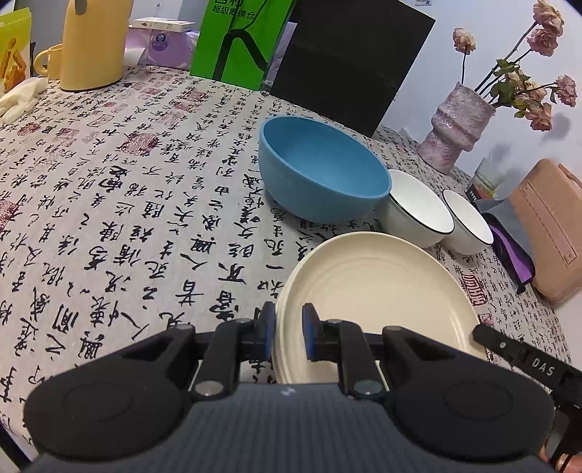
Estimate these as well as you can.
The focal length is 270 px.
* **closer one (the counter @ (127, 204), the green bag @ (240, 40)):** counter
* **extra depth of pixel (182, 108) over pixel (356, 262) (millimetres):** 162
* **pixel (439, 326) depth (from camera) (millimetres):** 219
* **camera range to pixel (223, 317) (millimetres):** 195
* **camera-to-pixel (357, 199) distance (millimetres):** 232
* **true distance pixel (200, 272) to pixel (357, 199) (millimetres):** 147
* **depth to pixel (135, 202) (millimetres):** 233
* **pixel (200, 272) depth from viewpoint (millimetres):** 212
